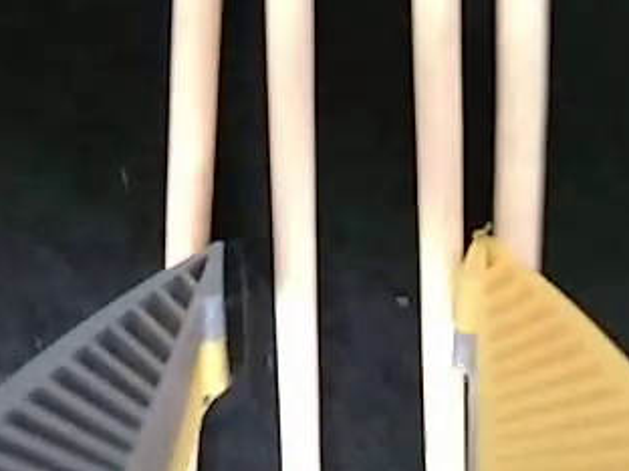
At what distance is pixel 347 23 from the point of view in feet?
0.38

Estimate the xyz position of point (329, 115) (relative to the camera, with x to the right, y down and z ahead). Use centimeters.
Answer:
(0.2, -1.6, 12.1)

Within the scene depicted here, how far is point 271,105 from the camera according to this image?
0.12 meters

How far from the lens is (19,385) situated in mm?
98

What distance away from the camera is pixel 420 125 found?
0.12 metres

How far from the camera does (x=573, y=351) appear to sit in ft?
0.34

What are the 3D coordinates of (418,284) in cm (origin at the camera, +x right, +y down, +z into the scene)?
(1.5, 0.7, 13.3)

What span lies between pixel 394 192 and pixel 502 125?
0.057 feet

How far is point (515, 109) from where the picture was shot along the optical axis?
11.9 cm

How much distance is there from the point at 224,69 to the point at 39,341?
0.05 metres

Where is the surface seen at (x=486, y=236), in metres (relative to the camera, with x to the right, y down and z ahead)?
(0.024, 0.000, 0.128)

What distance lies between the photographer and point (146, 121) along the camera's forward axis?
123 mm

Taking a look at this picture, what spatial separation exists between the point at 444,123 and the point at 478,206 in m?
0.01

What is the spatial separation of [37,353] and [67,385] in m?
0.04

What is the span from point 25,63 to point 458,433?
0.276 ft

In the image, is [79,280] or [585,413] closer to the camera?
[585,413]

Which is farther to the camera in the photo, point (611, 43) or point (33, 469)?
point (611, 43)

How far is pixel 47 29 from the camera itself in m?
0.12

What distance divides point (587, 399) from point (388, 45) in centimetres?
5.0

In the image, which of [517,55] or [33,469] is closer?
[33,469]

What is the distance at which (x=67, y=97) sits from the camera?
0.399ft
